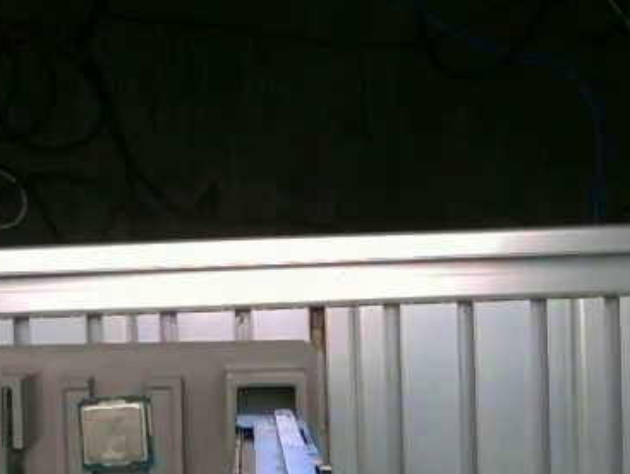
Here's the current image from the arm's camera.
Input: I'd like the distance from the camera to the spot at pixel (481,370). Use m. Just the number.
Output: 0.369
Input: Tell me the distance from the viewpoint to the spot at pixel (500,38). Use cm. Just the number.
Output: 126.9
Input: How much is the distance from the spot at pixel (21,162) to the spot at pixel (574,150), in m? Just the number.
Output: 0.969
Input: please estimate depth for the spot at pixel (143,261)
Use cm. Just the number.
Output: 35.5
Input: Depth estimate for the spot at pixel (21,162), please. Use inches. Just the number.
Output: 45.4
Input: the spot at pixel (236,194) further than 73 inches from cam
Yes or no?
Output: no
